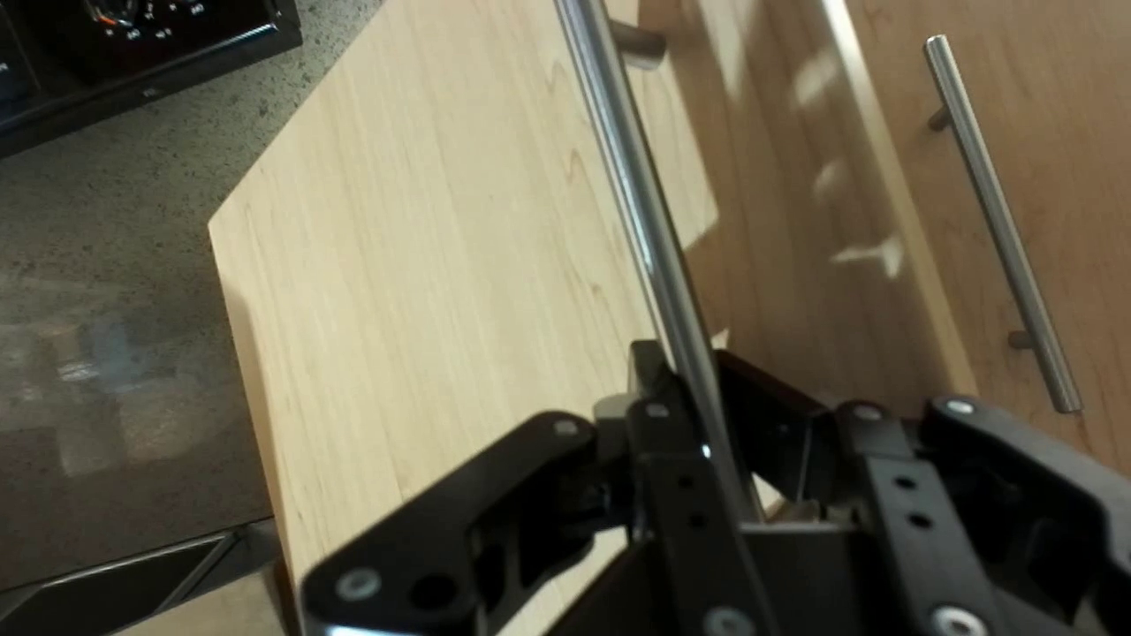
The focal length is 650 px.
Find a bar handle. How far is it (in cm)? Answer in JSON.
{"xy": [956, 116], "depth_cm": 33.6}
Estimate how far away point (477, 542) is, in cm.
9.4
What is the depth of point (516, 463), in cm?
10.9
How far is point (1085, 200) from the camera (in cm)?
34.7
